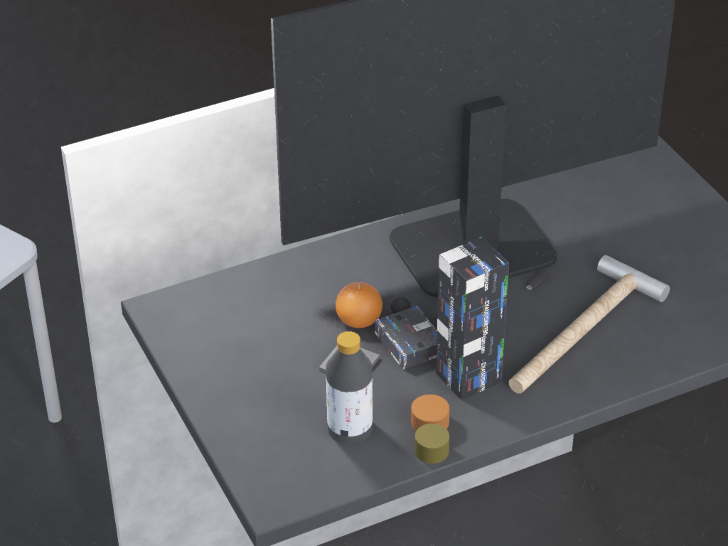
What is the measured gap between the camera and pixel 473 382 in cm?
243.7

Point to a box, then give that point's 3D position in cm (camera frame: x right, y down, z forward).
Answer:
(471, 317), at (14.3, 5.9, 235.3)

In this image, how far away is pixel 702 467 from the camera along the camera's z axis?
3.593 meters

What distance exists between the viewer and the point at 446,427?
240.2 cm

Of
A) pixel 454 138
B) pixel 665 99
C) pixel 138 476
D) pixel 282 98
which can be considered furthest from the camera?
pixel 665 99

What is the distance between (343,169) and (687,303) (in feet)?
1.799

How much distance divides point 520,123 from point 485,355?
368 millimetres

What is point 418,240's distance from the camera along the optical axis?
2.695 metres

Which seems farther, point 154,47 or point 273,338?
point 154,47

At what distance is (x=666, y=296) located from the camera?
8.543 ft

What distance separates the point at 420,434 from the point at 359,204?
0.373 metres

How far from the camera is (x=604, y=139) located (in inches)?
104.60

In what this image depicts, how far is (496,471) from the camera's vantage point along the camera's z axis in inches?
140.09

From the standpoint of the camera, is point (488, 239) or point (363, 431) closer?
point (363, 431)

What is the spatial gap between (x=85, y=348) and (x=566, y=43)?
67.12 inches

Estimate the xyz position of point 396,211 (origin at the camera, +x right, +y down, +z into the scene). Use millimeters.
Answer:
(47, -90, 2579)

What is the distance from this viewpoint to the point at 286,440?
2.391m

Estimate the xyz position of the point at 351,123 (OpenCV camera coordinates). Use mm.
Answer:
(-17, -207, 2444)
